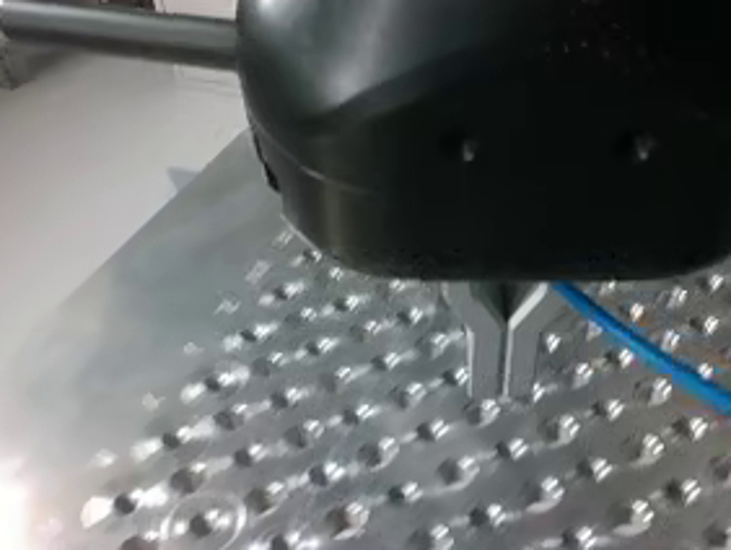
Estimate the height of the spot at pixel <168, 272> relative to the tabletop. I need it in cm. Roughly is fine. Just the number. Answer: 0
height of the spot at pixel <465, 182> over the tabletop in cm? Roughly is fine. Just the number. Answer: 11
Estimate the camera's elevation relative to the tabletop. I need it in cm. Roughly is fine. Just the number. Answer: 15
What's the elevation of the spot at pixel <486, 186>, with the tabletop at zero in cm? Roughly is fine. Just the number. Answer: 11
